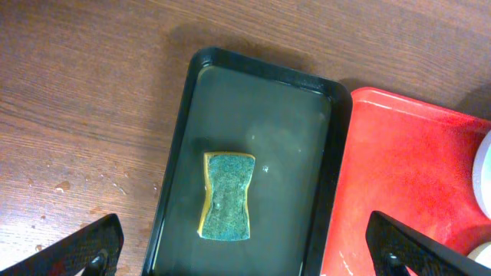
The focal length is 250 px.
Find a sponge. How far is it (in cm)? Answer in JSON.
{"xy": [229, 165], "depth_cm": 27.1}
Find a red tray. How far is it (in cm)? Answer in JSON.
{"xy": [413, 141], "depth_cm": 34.6}
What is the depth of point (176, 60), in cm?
29.4
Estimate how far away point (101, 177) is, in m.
0.27
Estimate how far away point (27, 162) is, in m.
0.26
